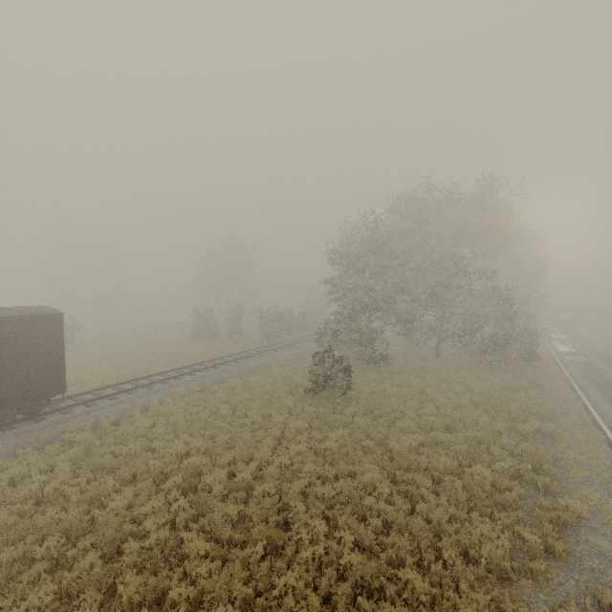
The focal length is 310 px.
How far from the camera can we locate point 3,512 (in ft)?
27.7

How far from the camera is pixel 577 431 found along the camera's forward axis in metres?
13.9

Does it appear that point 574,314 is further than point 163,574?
Yes

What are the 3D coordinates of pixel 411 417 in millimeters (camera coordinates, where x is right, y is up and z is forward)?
(5161, -5441, 14945)

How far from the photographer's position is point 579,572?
22.9 ft

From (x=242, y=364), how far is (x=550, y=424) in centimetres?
1892

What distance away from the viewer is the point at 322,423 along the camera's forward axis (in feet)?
46.6

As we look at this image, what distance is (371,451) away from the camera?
1230 cm

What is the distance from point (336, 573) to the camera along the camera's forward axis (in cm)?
693

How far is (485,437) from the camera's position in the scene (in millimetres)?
12469

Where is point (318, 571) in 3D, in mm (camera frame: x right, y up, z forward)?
(304, -6243, 7199)

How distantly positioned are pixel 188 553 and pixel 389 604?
15.4 feet

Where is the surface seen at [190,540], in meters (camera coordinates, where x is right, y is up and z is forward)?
(-2.92, -5.95, 7.75)

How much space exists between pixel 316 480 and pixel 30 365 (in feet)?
41.4

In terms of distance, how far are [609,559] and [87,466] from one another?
50.0ft

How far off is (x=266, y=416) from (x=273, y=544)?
26.9 ft

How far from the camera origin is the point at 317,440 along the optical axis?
1281 centimetres

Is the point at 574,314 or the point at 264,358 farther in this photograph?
the point at 574,314

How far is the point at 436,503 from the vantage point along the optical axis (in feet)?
30.9

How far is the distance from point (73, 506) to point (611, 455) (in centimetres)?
1885

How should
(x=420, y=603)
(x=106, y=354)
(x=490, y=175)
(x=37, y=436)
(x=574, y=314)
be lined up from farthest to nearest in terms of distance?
1. (x=574, y=314)
2. (x=106, y=354)
3. (x=490, y=175)
4. (x=37, y=436)
5. (x=420, y=603)

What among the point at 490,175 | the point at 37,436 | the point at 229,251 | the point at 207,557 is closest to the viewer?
the point at 207,557

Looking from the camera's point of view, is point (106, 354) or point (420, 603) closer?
point (420, 603)
